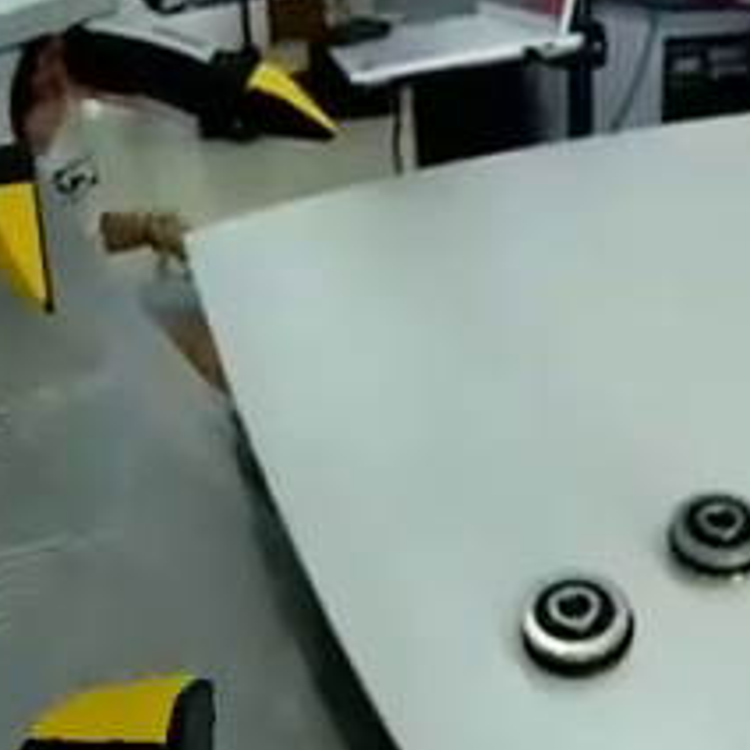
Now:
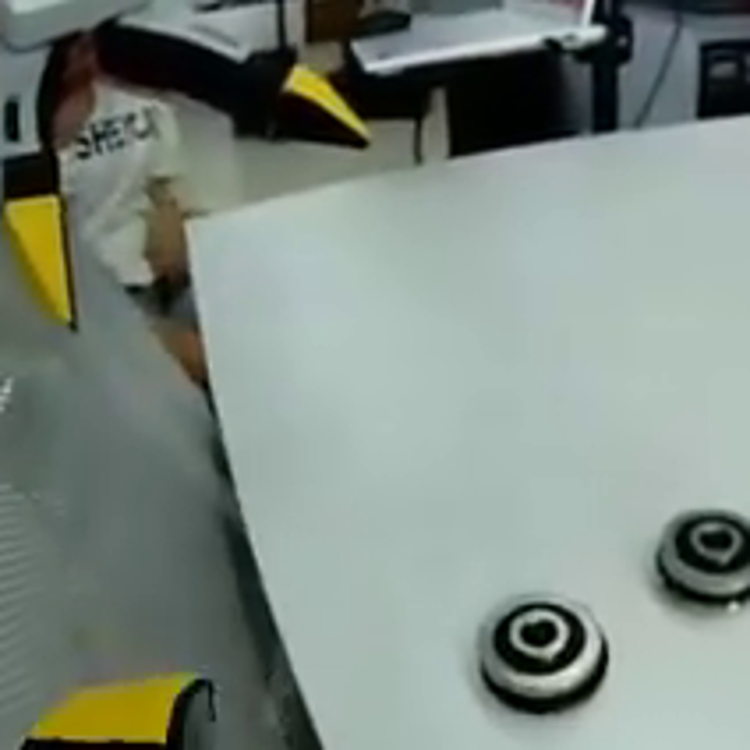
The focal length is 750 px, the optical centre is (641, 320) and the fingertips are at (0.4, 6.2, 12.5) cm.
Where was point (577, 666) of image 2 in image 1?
[607, 635]
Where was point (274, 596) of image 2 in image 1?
[317, 579]
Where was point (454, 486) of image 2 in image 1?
[476, 476]
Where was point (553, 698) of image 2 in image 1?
[587, 664]
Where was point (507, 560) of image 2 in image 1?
[527, 542]
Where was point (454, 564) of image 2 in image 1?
[479, 546]
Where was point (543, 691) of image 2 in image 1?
[578, 657]
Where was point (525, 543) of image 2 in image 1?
[540, 527]
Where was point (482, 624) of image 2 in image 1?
[521, 597]
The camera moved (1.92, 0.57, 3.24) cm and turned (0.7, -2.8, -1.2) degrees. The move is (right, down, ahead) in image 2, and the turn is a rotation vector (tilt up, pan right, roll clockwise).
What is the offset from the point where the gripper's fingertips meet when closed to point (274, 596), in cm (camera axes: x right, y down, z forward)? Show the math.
Same point in image 1: (317, 579)
Lens distortion: too large to triangulate
Depth: about 25.3 cm
Right of the camera: about -14.3 cm
Down from the camera: about 10.7 cm
From the fingertips = (right, down, depth) - fingertips = (-14.3, 10.7, 25.3) - (0.4, 6.2, 12.5) = (-14.7, 4.5, 12.8) cm
Between the fingers? no
